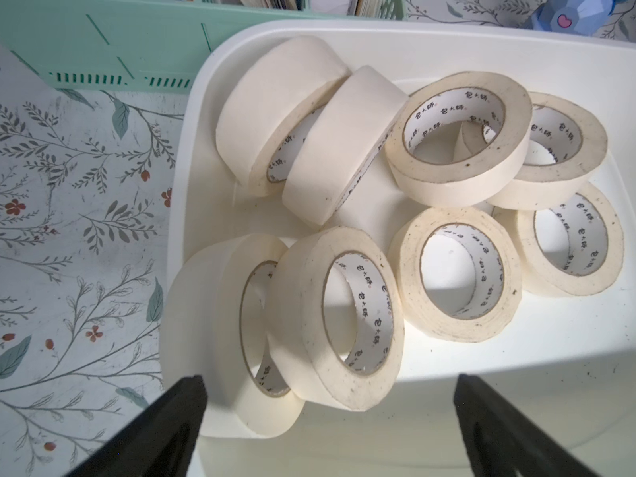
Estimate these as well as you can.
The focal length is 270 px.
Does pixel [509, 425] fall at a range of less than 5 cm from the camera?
No
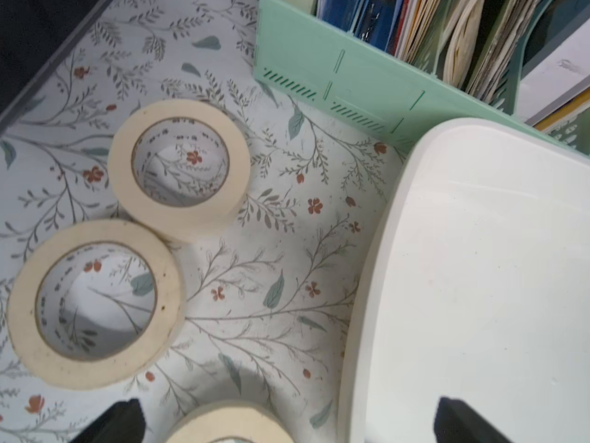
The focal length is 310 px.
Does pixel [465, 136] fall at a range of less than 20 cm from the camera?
No
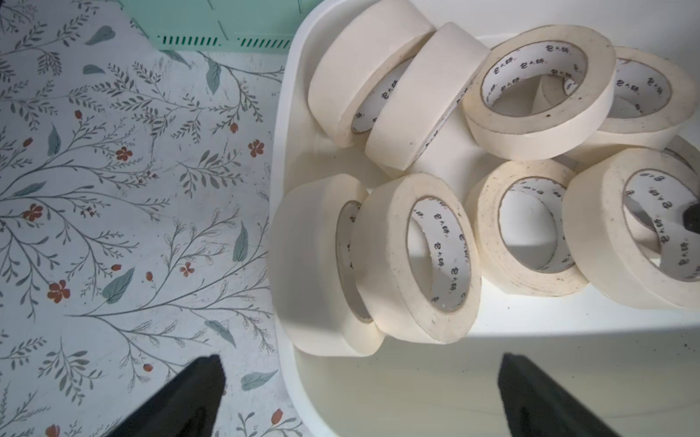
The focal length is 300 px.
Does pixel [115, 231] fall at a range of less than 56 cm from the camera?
Yes
